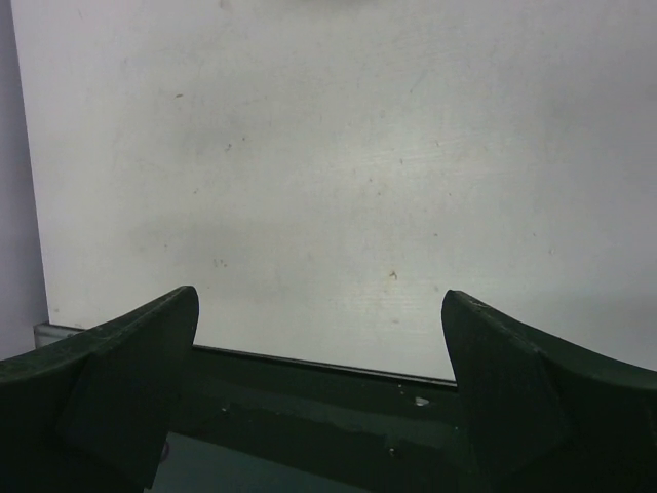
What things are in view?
A large flat panel or tabletop with a dark area beyond its edge, and two gripper fingers at the lower corners.
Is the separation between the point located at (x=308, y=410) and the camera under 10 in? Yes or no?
No.
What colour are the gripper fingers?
The gripper fingers are black.
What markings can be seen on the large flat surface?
Small dark specks and scuffs
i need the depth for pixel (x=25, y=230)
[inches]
29.7 in.
